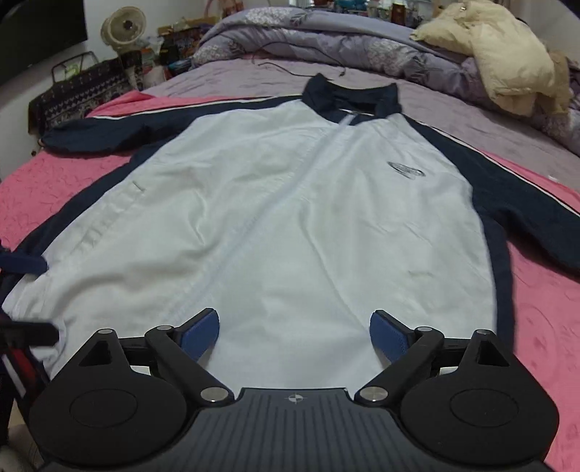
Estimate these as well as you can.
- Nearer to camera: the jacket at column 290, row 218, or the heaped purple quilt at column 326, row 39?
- The jacket is the nearer one.
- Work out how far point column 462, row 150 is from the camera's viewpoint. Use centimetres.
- 32.3 centimetres, roughly.
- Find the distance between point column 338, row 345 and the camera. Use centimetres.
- Roughly 13.8 centimetres from the viewpoint.
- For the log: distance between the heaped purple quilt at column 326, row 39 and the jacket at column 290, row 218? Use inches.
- My estimate is 33.3 inches.
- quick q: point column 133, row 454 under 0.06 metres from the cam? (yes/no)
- yes
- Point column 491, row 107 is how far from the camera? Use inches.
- Close to 22.8 inches.
